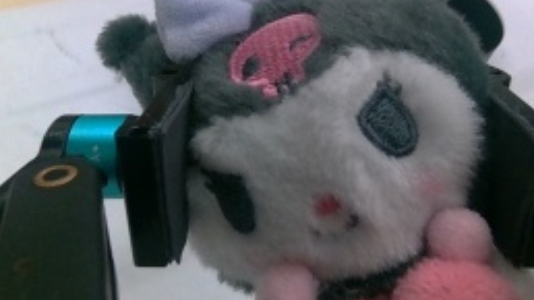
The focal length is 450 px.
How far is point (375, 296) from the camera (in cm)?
7.4
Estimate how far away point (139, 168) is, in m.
0.07
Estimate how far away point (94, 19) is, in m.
0.32
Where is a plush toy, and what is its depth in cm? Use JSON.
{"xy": [330, 54], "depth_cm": 7.8}
